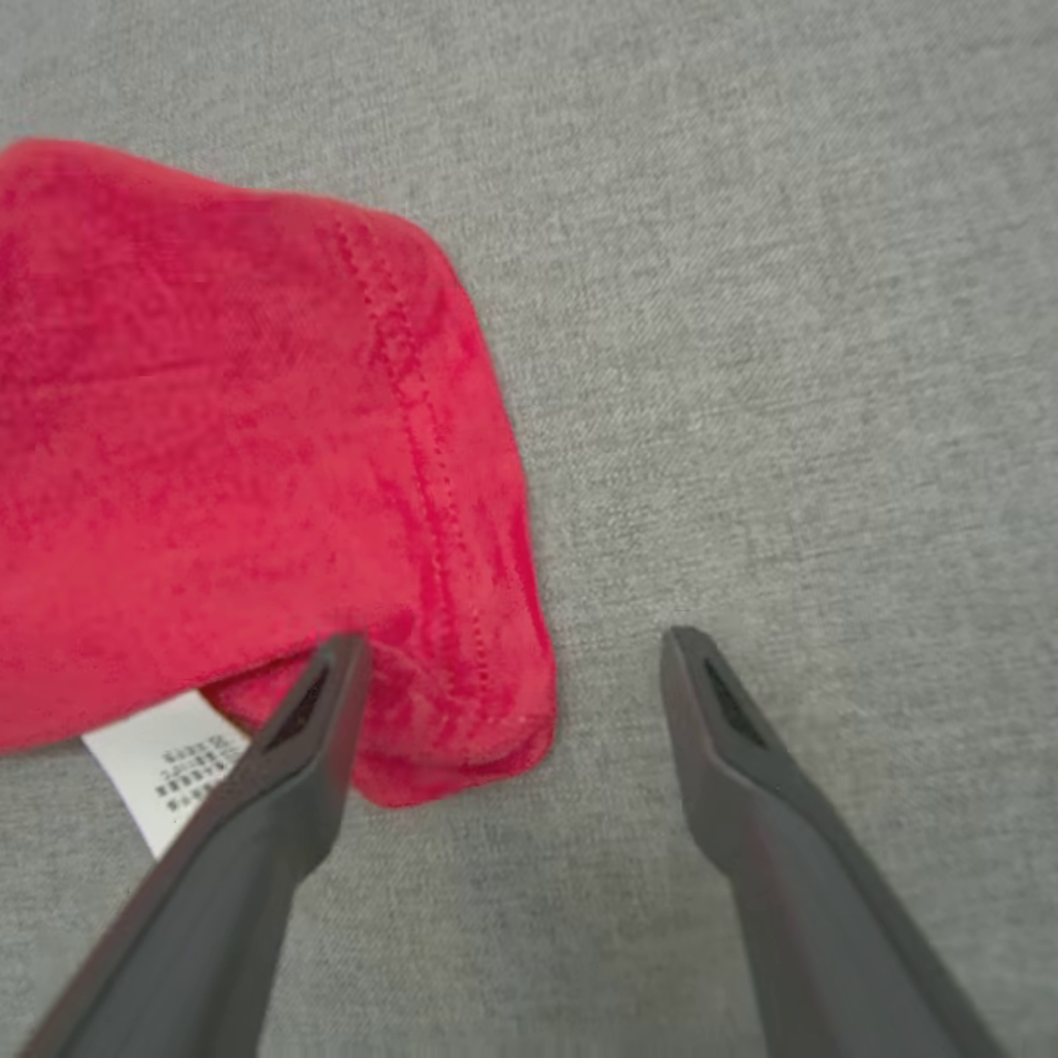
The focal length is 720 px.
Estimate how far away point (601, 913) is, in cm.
10.5
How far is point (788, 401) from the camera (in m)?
0.107
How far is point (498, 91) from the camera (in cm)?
13.0
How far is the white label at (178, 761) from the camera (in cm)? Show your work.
True size ≈ 2.2 cm
Edges: (121, 797), (236, 726)
Apparent size = sqrt((236 - 121)^2 + (797 - 726)^2) = 135 px
Distance = focal length * true size / apparent size = 720 * 2.2 / 135 = 11.7 cm
